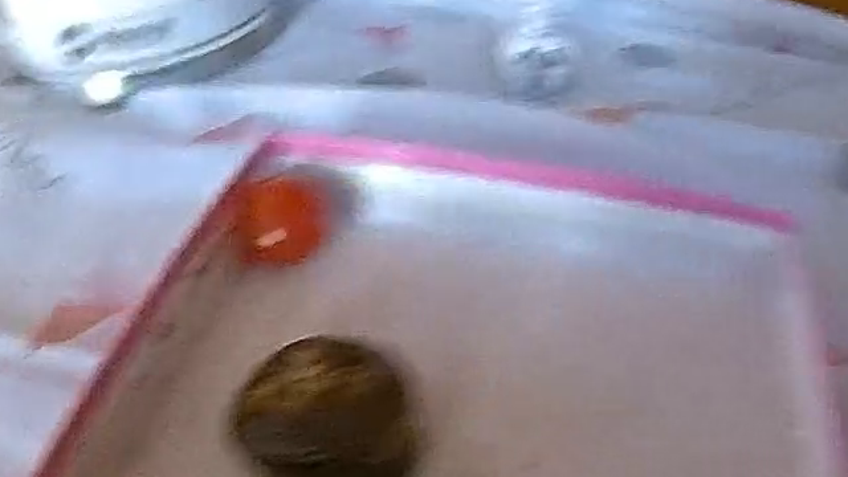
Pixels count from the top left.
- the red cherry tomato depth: 25.6 cm
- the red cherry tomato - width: 2.8 cm
